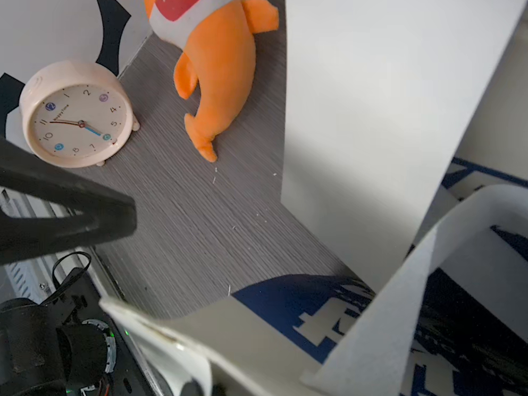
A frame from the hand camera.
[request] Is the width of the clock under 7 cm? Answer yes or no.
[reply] No.
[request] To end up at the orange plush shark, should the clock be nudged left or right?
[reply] Right.
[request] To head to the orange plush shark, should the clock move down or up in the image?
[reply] Up.
